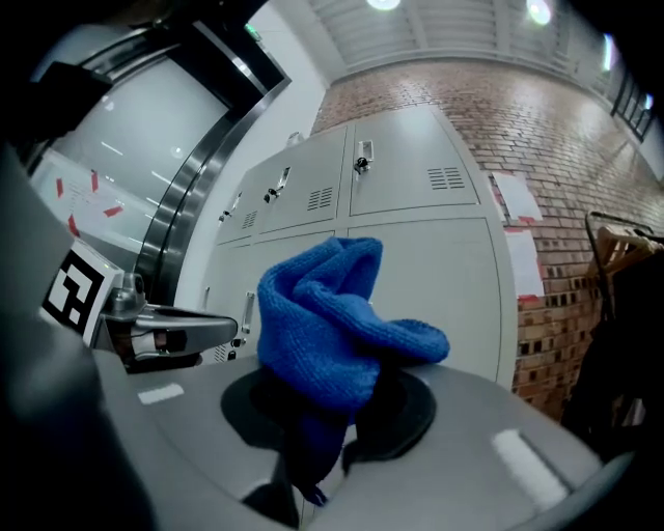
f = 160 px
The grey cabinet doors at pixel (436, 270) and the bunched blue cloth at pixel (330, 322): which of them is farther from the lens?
The grey cabinet doors.
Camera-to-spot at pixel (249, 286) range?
408mm.
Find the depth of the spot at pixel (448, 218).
242mm.
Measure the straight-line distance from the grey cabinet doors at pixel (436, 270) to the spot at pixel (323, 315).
235mm.
